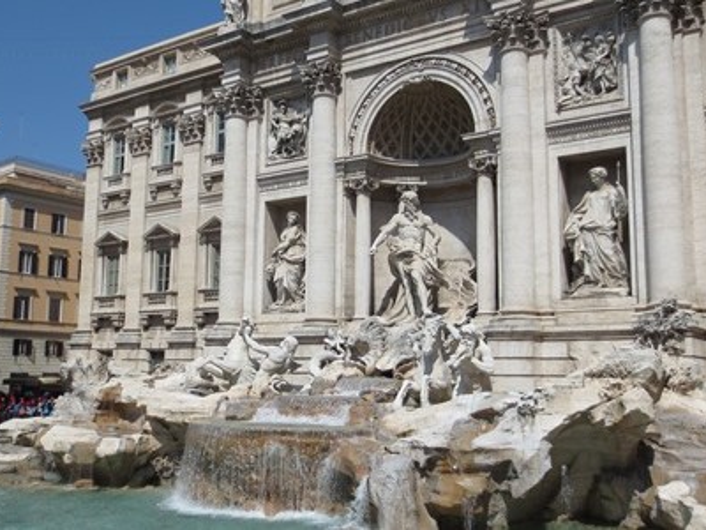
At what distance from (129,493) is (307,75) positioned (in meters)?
12.4

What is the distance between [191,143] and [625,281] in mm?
15395

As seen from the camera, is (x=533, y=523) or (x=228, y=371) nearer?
(x=533, y=523)

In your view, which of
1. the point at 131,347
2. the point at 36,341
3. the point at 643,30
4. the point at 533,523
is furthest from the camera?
the point at 36,341

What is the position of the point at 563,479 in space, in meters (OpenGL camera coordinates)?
(3.32, -3.38, -13.53)

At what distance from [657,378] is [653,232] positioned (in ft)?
11.7

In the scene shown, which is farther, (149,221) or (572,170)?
(149,221)

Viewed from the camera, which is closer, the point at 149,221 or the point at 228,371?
the point at 228,371

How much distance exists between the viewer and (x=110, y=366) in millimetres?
27861

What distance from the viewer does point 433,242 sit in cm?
2209

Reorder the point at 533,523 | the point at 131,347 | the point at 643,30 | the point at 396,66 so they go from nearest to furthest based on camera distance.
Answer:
the point at 533,523 → the point at 643,30 → the point at 396,66 → the point at 131,347

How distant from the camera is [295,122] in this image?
2487 centimetres

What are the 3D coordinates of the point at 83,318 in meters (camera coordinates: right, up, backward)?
(-9.47, -1.89, -30.31)

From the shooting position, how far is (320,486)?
13862 mm

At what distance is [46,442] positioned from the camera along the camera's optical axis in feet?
57.9

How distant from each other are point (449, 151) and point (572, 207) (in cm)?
452

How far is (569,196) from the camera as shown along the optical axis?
2006cm

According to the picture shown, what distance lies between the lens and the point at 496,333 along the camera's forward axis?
62.4ft

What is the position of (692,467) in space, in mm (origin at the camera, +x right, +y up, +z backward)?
(5133, -3052, -12971)

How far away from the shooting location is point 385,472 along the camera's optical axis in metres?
12.1

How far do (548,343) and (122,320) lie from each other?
15.9 meters

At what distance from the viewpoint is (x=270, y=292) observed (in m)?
24.8

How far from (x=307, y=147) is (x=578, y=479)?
13.4 m
